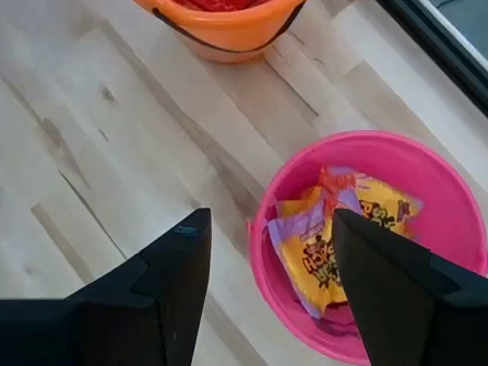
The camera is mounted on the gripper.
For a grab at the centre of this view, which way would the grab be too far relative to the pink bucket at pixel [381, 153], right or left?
Left.
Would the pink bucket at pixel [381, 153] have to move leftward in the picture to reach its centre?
Yes.
